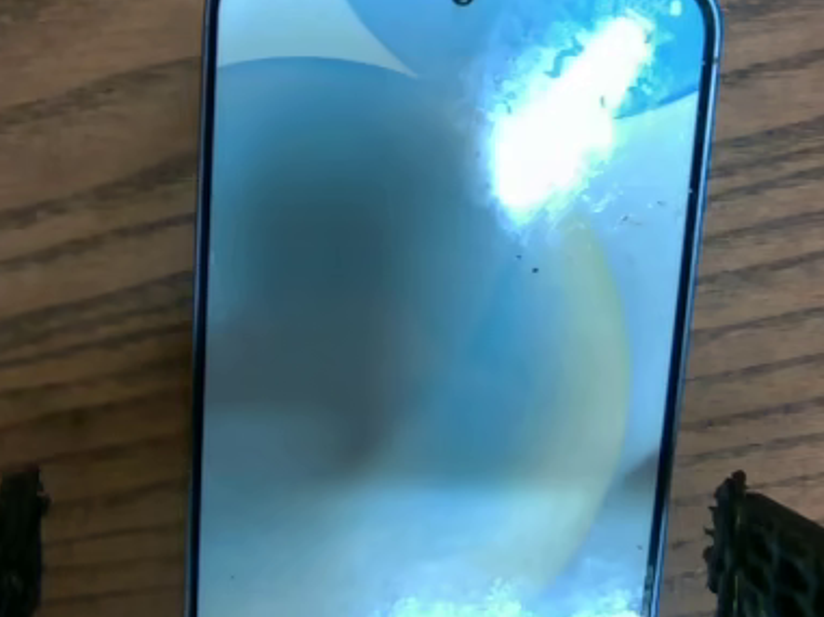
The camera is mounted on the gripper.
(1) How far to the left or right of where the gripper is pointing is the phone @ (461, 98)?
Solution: 0.012 m to the right
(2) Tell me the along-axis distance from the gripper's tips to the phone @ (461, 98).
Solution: 0.034 m
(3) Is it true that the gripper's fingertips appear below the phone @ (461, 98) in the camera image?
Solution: yes
